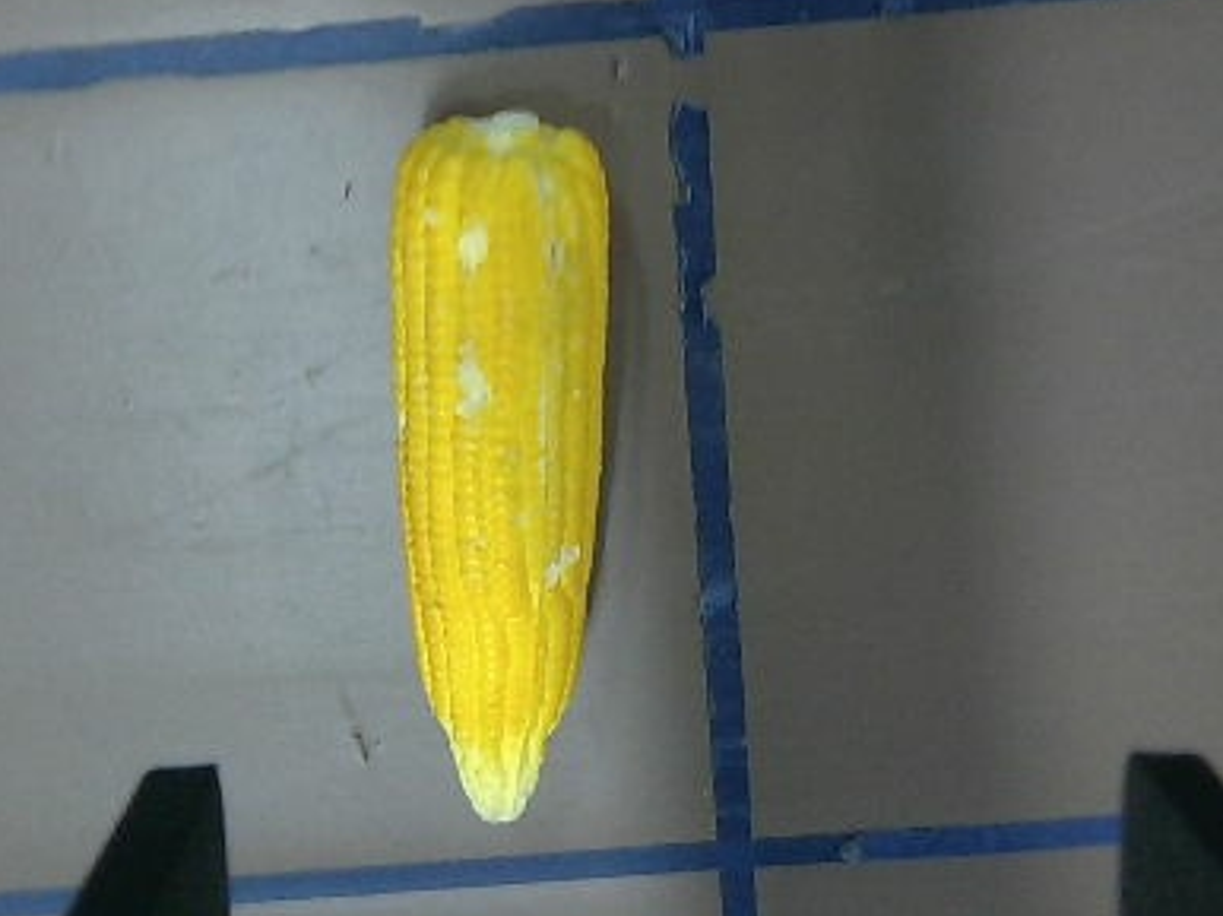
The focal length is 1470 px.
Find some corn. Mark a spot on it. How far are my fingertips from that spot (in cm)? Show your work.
Where the fingertips would meet: at (660, 796), depth ≈ 16.0 cm
Corn: at (499, 217), depth ≈ 31.8 cm
Ahead = object depth - fingertip depth = 31.8 - 16.0 = 15.8 cm
Right of the fingertips ≈ -2.3 cm
Down from the fingertips ≈ -6.9 cm
Straight-line distance = √(ahead² + right² + down²) = √(15.8² + (-2.3)² + (-6.9)²) = 17.4 cm
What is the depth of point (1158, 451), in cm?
38.2
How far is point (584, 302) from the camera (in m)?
0.333
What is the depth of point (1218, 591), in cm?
39.3
